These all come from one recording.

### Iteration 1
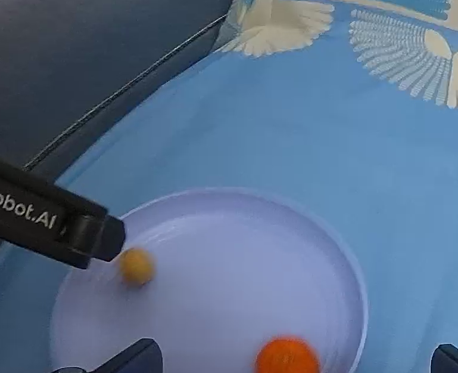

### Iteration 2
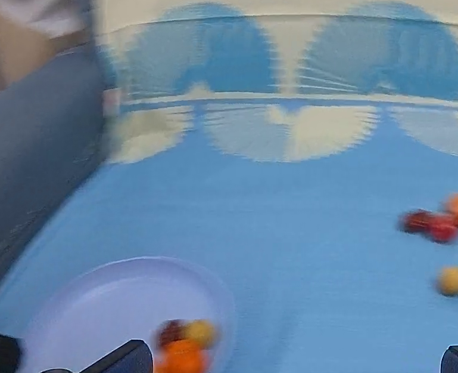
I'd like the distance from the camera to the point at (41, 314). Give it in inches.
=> 15.6 inches
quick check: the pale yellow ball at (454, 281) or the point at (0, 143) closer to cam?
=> the pale yellow ball at (454, 281)
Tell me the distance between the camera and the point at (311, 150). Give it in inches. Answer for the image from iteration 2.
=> 24.4 inches
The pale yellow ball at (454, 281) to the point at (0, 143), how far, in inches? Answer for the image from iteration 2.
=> 21.5 inches
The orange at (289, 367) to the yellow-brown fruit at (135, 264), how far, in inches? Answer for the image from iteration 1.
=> 5.0 inches
